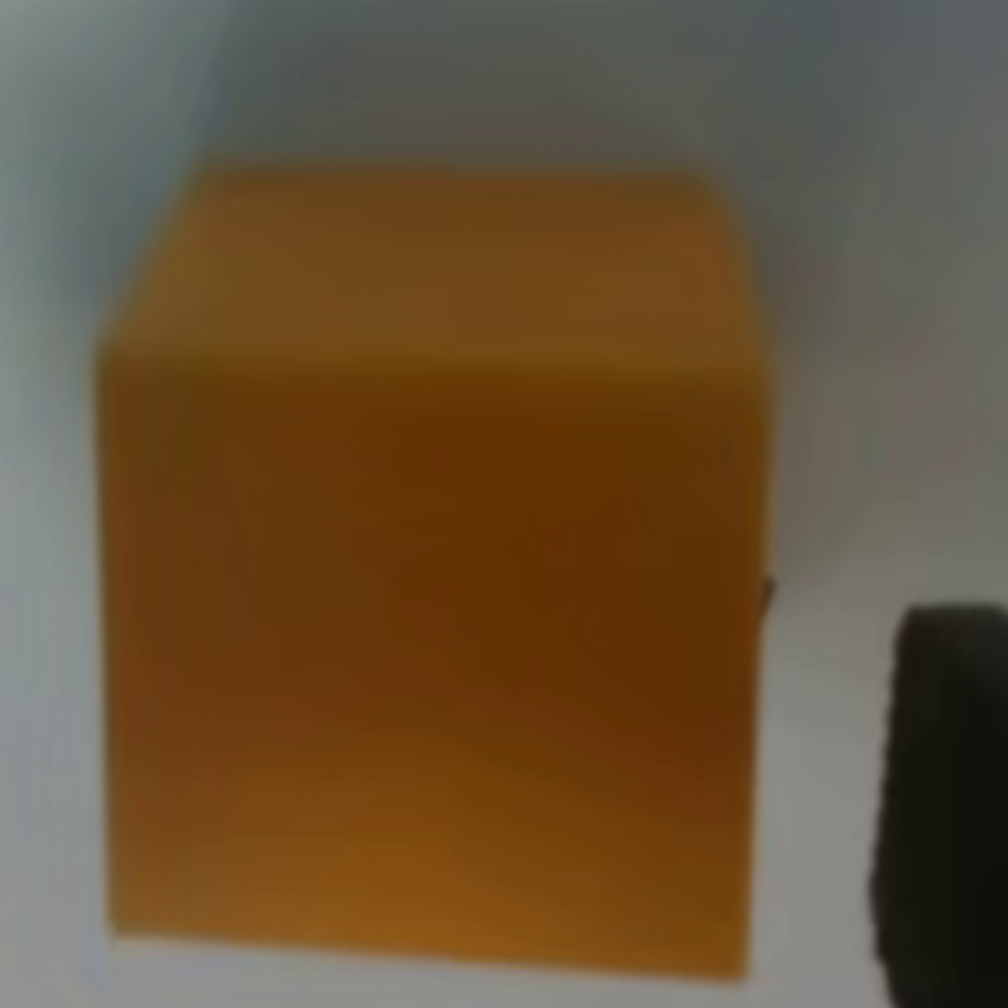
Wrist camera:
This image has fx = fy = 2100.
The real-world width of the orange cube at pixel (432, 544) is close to 37 millimeters.
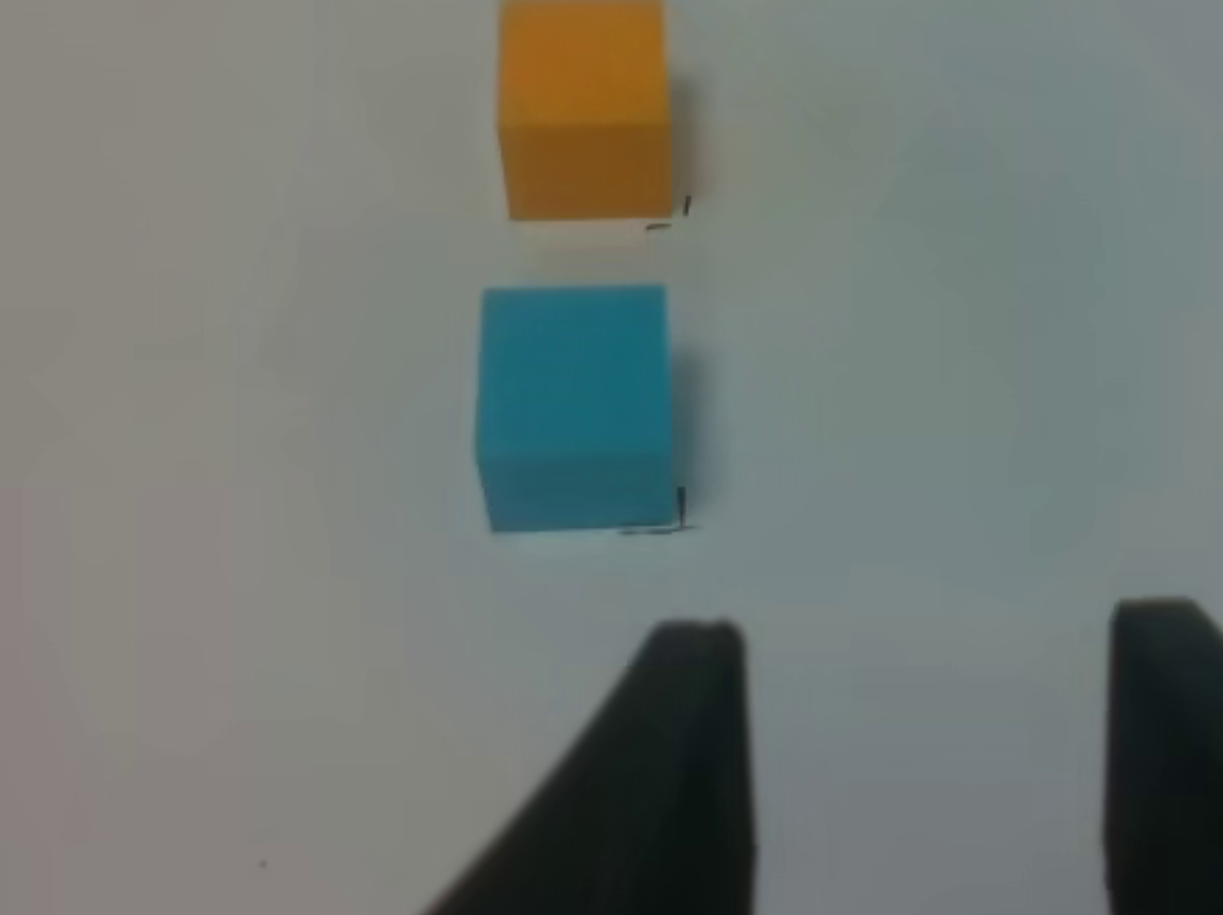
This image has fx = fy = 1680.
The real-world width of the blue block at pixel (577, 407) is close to 41 millimeters.
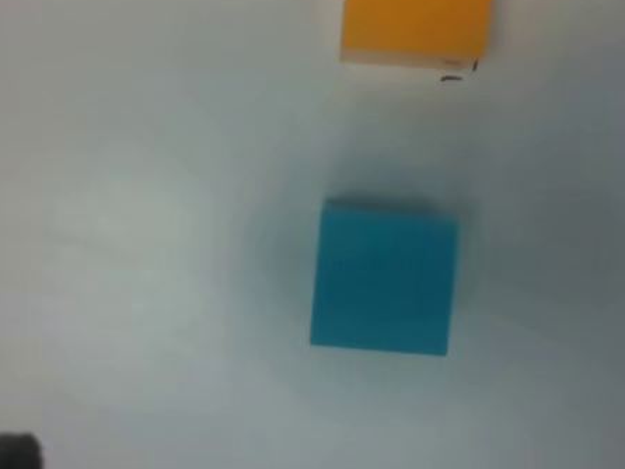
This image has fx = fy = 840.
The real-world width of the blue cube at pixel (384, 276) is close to 40 millimeters.
